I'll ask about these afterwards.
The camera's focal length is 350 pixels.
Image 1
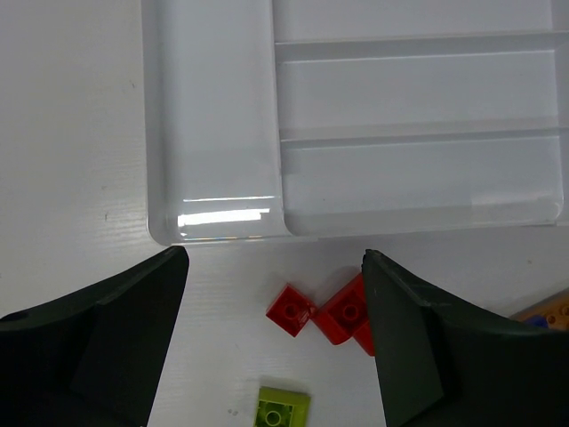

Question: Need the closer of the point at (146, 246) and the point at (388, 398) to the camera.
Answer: point at (388, 398)

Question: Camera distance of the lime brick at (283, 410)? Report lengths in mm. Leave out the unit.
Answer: 297

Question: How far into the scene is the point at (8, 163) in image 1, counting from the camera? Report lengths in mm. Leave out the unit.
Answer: 311

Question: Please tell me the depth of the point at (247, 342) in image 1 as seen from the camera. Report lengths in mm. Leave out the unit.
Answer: 315

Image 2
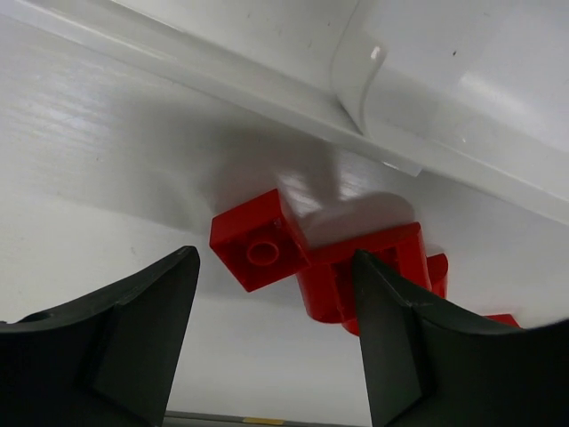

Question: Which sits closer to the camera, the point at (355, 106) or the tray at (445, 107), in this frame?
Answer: point at (355, 106)

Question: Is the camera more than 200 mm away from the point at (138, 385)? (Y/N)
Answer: N

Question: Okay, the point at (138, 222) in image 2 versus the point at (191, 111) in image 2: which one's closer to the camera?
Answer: point at (191, 111) in image 2

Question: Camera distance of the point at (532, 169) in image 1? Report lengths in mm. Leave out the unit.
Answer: 318

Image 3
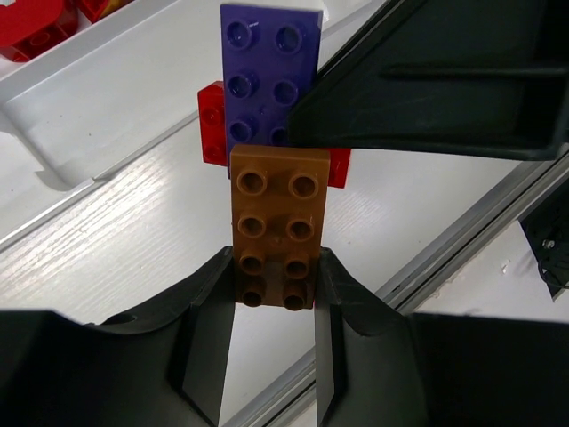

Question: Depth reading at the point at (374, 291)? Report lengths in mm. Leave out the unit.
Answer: 353

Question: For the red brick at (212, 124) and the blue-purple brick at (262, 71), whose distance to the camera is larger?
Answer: red brick

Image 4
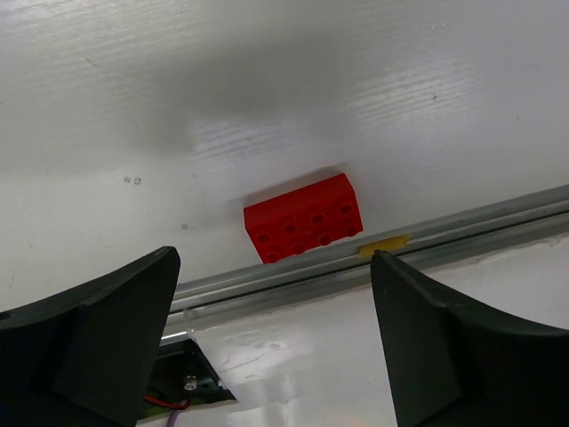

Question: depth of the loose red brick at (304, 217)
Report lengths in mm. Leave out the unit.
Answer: 194

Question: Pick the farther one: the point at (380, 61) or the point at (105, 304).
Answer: point at (380, 61)

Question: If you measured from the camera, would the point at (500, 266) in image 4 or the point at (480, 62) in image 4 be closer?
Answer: point at (480, 62) in image 4

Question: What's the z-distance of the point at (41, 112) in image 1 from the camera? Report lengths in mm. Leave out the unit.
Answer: 312

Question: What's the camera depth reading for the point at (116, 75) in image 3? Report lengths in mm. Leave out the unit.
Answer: 260

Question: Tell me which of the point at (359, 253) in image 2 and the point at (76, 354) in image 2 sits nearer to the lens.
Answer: point at (76, 354) in image 2

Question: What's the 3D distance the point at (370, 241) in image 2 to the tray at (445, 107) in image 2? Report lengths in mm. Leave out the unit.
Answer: 63

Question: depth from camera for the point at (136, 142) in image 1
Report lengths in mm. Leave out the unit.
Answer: 314

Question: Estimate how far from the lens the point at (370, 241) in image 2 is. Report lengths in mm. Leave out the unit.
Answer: 159

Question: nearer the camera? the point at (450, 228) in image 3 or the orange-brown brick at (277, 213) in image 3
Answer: orange-brown brick at (277, 213) in image 3

